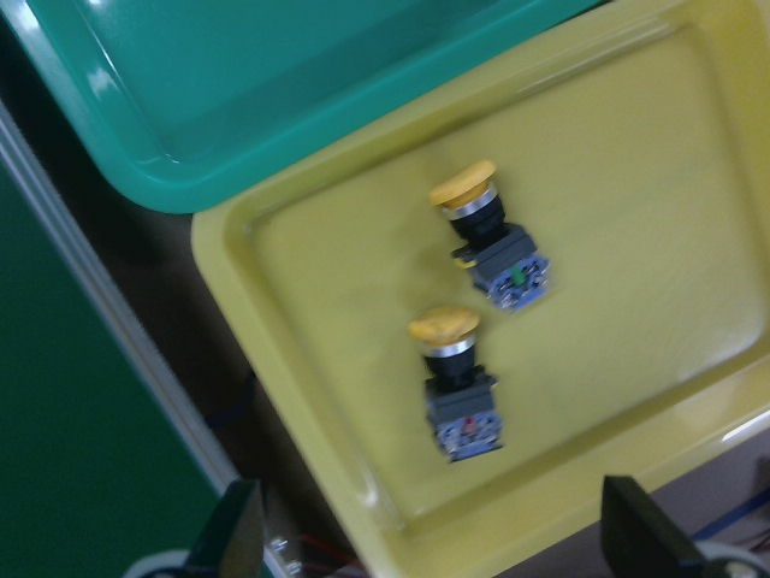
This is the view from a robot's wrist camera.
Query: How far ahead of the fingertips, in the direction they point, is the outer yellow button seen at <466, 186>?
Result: Around 12.8 centimetres
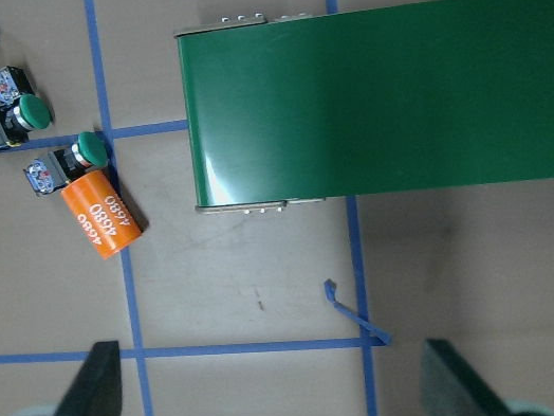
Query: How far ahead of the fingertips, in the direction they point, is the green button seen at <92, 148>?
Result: Around 33.2 centimetres
